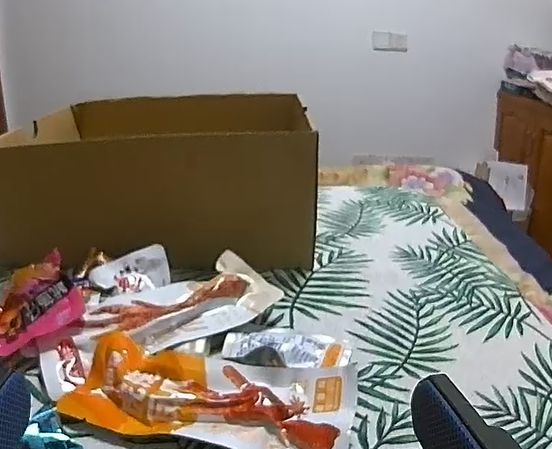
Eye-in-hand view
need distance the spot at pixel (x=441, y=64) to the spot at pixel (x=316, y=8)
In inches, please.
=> 26 in.
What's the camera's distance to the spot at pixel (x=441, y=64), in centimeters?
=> 210 cm.
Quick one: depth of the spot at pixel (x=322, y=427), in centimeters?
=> 22 cm.
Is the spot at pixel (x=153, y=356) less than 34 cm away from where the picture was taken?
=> Yes.
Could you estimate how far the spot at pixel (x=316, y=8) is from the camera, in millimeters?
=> 1993 mm.
